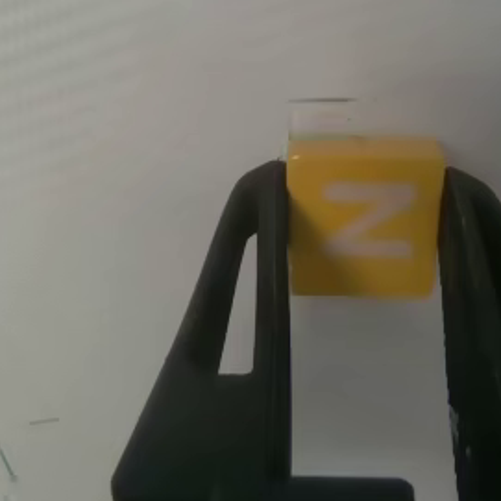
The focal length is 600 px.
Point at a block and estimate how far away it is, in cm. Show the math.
Position in the image: (365, 182)
Edge pixels: (366, 137), (366, 296)
Size in the image = 296 - 137 = 159 px
True size ≈ 3.2 cm
Distance from the camera = focal length × true size / size in the image = 600 × 3.2 / 159 = 12.1 cm
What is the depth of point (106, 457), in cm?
16.2
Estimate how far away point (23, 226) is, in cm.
13.7
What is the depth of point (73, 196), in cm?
13.4
